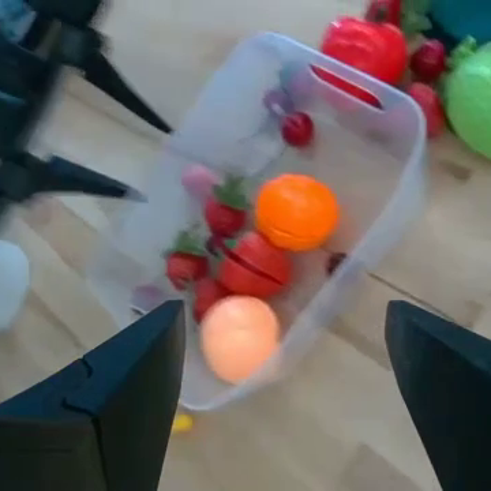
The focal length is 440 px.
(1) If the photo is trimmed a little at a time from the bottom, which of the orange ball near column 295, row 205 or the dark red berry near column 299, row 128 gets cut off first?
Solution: The orange ball
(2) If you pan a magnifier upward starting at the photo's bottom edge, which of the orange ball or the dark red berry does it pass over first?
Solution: The orange ball
